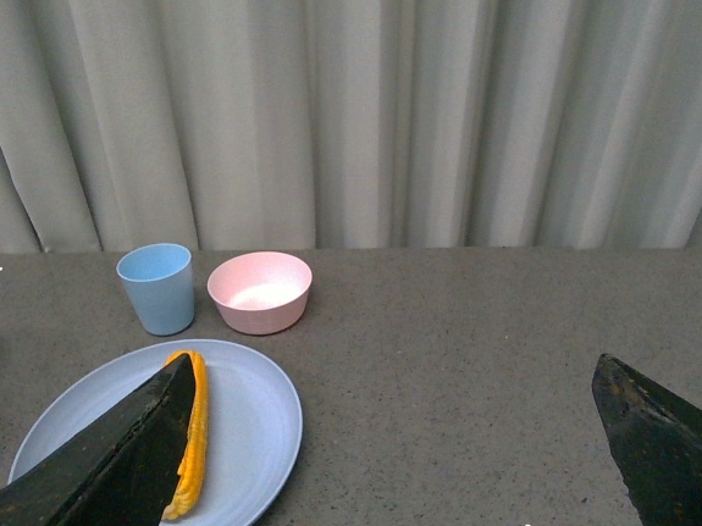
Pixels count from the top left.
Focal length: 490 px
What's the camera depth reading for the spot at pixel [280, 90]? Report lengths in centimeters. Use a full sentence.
Relative to the camera, the spot at pixel [280, 90] sits at a depth of 58.8 cm.

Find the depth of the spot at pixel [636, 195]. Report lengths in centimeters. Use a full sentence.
The spot at pixel [636, 195] is at a depth of 69.3 cm.

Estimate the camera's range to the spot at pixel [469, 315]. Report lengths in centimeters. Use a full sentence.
The photo places the spot at pixel [469, 315] at a depth of 56.9 cm.

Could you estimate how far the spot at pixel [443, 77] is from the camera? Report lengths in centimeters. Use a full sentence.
The distance between the lens and the spot at pixel [443, 77] is 60.5 cm.

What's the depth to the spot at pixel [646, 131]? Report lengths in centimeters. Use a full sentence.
In this image, the depth of the spot at pixel [646, 131] is roughly 63.8 cm.

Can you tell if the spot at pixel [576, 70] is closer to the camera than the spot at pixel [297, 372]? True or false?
false

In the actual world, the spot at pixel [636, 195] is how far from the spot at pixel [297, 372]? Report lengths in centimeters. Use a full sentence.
The vector from the spot at pixel [636, 195] to the spot at pixel [297, 372] has a length of 54.6 cm.

